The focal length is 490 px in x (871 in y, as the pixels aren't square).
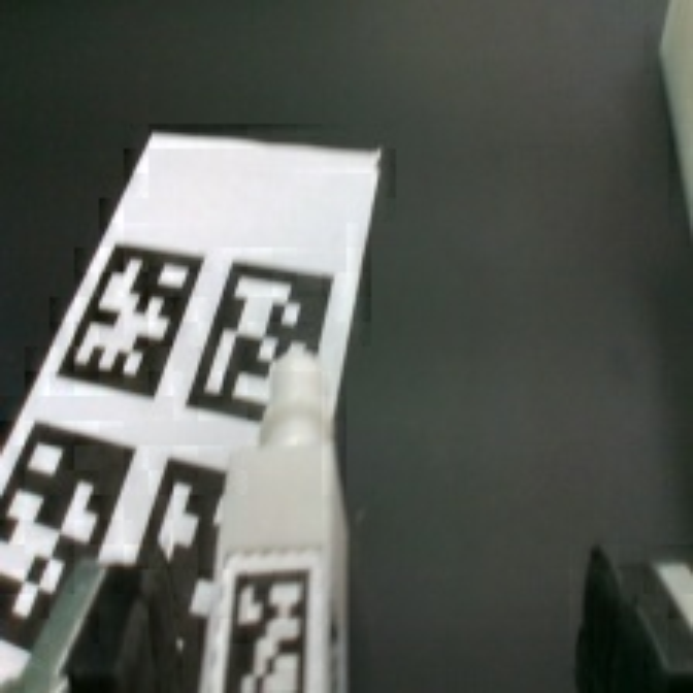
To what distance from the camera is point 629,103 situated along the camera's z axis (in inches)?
8.98

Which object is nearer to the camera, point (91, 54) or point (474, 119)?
point (474, 119)

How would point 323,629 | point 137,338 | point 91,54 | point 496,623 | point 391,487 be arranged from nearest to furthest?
1. point 323,629
2. point 496,623
3. point 391,487
4. point 137,338
5. point 91,54

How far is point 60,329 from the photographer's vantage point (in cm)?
21.9

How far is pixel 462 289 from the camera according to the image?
0.648 ft

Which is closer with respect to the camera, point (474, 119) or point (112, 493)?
point (112, 493)

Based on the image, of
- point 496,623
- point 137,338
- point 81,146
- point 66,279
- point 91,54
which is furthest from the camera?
point 91,54

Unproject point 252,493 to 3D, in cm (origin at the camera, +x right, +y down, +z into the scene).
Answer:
(-2.8, 2.4, 13.6)

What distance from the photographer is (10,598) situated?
168mm

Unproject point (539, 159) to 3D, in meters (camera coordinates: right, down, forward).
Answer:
(0.085, -0.046, 0.221)

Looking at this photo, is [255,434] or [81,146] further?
[81,146]

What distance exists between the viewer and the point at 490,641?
143mm

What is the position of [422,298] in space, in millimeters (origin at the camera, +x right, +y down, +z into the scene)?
(29, -10, 199)

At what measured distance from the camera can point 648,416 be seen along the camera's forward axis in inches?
6.49

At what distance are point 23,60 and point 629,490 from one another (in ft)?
1.238

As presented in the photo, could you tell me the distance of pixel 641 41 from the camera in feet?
0.803

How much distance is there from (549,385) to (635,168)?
81 mm

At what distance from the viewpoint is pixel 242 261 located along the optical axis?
0.220m

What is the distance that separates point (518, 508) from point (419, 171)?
106 mm

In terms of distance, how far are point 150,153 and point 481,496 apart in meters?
0.202

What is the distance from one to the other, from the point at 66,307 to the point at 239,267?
3.16 inches

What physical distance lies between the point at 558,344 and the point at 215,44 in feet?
0.738

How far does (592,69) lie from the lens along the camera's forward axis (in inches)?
9.50
